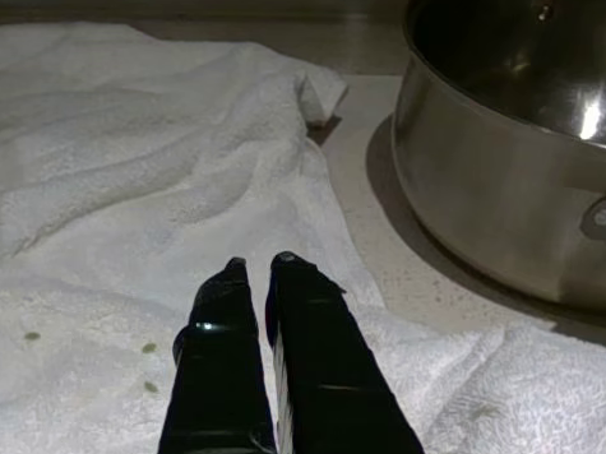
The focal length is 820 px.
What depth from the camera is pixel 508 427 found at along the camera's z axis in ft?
1.02

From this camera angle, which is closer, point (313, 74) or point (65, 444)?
point (65, 444)

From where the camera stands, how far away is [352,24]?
2.277ft

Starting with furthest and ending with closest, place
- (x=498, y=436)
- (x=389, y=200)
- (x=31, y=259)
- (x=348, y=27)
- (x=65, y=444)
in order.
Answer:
(x=348, y=27), (x=389, y=200), (x=31, y=259), (x=65, y=444), (x=498, y=436)

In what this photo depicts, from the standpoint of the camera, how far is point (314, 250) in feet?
1.62

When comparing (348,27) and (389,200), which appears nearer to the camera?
(389,200)

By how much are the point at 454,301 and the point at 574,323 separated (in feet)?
0.22

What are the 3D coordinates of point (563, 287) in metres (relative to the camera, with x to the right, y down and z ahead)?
(0.138, 0.034, 0.464)

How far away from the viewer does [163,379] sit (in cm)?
39.4

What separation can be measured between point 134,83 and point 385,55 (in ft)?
0.66

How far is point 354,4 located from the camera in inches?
27.19

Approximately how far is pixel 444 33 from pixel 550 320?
19.4 centimetres

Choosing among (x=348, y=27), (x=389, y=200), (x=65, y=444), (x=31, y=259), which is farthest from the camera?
(x=348, y=27)

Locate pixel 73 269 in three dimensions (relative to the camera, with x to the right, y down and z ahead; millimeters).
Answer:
(-130, 24, 458)

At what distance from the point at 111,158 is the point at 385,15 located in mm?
277

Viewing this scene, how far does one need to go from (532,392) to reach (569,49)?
34.8 centimetres

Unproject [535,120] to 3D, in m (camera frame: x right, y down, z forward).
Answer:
(0.153, -0.069, 0.591)

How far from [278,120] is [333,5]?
0.16m

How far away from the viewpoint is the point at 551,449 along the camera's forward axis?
307mm

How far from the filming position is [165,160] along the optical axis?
1.756ft

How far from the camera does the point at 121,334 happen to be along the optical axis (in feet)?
1.37

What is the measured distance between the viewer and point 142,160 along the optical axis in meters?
0.53
